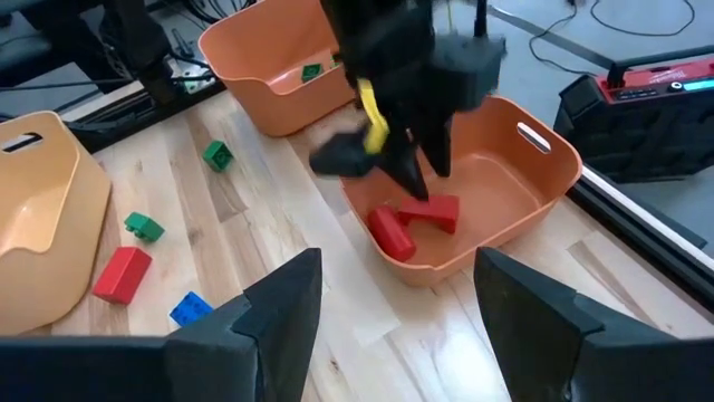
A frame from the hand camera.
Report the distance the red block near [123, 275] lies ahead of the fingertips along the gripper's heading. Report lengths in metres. Around 0.262 m forward.
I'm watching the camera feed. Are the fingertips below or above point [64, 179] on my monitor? In the shot, the fingertips are below point [64, 179].
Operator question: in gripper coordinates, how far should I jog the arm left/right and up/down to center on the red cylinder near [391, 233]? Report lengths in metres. Go 0.019 m to the right and 0.106 m down.
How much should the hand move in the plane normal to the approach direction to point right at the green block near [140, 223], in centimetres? To line the gripper up with the green block near [140, 223] in its own frame, it should move 29.1 cm to the left and 12.7 cm down.
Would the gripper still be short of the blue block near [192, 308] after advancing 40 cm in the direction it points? no
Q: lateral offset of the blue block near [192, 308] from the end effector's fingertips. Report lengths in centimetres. Estimate: 19.0 cm to the left.
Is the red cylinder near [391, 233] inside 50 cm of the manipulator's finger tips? yes
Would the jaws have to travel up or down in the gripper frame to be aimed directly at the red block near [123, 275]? In the end effector's frame, the vertical direction toward the red block near [123, 275] is down.
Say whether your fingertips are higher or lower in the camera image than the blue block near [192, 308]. The fingertips are higher in the camera image.
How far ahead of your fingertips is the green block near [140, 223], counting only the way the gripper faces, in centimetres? 31.8 cm along the approach axis.
